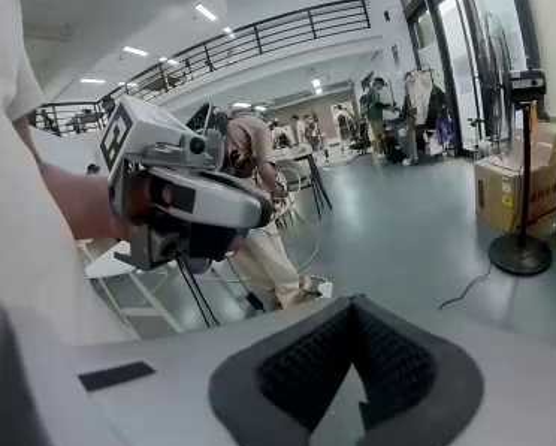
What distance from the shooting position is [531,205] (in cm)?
86.8

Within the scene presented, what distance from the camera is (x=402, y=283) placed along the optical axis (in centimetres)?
125.7

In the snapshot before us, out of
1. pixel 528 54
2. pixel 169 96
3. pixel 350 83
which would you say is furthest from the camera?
pixel 169 96

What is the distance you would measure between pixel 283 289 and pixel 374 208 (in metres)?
1.439

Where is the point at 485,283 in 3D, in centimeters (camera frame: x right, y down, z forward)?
(111.1, 39.6, 90.9)

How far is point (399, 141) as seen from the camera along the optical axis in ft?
10.552

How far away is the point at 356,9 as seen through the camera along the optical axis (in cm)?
301.8

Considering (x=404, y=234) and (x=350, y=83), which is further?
(x=350, y=83)

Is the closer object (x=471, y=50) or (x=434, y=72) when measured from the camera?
(x=471, y=50)

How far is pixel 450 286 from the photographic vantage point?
1.037 m

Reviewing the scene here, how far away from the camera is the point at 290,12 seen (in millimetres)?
3304

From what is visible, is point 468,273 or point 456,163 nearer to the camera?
point 468,273

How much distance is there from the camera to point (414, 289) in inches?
46.03

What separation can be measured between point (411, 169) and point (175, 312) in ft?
11.134

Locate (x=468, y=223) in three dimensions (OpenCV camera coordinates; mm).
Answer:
(1481, 55, 1370)

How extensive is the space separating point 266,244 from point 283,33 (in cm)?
444.9

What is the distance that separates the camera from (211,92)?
14.927 ft

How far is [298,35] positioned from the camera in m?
3.578

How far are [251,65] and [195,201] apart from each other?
198.76 inches

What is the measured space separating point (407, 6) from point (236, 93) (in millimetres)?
3842

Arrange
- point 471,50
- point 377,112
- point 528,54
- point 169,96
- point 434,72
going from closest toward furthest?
1. point 528,54
2. point 471,50
3. point 434,72
4. point 377,112
5. point 169,96

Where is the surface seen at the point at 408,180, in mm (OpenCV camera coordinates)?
(1719, -547, 2607)

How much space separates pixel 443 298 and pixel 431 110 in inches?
112.93
